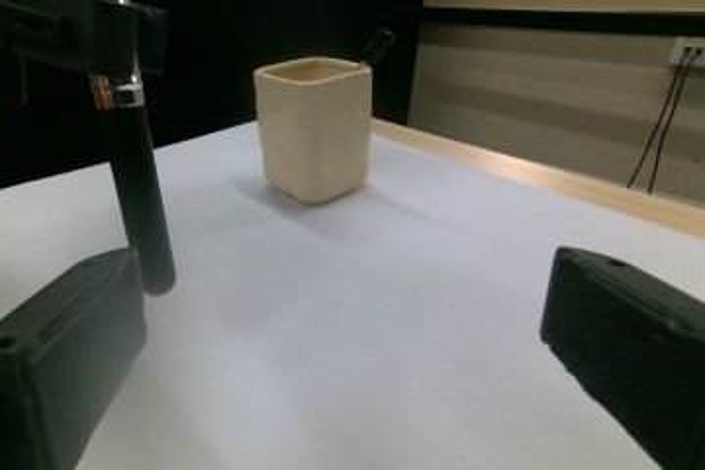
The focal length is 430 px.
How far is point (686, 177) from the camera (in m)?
1.14
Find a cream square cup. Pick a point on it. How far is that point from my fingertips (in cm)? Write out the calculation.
Where the fingertips would meet: at (338, 259), depth ~ 11.2 cm
Cream square cup: at (316, 89), depth ~ 32.2 cm
Forward = object depth - fingertip depth = 32.2 - 11.2 = 21.0 cm
Right of the fingertips ~ 0.0 cm
Down from the fingertips ~ -11.7 cm
Straight-line distance = sqrt(forward**2 + right**2 + down**2) = sqrt(21.0**2 + 0.0**2 + (-11.7)**2) = 24.0 cm
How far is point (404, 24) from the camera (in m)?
1.17
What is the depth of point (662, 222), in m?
0.36
